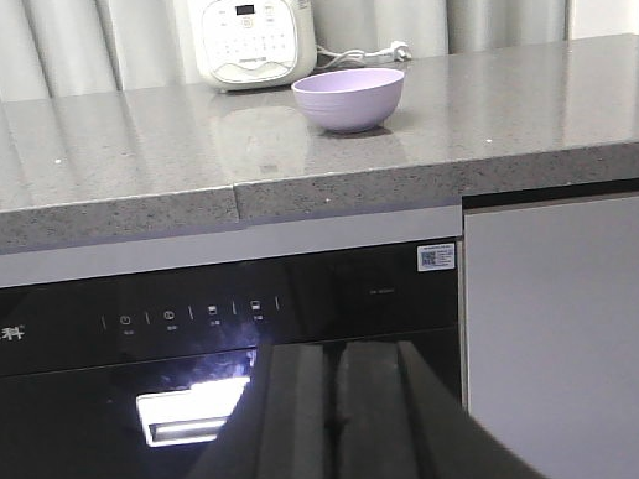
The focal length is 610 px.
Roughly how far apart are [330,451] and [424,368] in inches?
0.99

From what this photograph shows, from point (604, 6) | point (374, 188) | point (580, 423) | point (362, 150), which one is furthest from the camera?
point (604, 6)

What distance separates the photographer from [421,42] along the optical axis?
45.97 inches

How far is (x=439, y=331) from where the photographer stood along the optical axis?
2.257 ft

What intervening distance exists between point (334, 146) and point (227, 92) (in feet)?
1.451

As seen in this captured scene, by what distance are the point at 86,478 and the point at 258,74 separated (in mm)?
635

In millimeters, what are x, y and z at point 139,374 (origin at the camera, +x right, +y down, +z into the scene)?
(-204, 154, 714)

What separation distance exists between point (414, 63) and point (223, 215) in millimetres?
646

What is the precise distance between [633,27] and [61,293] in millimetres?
1098

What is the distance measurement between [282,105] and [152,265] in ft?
1.172

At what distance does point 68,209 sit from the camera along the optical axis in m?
0.614

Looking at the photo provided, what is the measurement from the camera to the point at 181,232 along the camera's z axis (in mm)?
630

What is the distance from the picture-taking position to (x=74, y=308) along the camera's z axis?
26.73 inches

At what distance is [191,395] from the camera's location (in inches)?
28.56

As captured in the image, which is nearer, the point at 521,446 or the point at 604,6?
the point at 521,446

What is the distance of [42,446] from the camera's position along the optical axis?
75.5cm

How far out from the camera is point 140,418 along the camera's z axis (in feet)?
2.425

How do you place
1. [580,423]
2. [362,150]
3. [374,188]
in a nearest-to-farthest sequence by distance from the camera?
[374,188] → [362,150] → [580,423]

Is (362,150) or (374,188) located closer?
(374,188)

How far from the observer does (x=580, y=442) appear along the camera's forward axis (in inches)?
29.44

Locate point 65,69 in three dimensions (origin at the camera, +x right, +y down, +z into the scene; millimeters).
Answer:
(-494, -331, 1214)

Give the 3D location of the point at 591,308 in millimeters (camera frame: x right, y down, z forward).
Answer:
(297, 76, 672)

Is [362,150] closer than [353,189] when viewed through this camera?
No
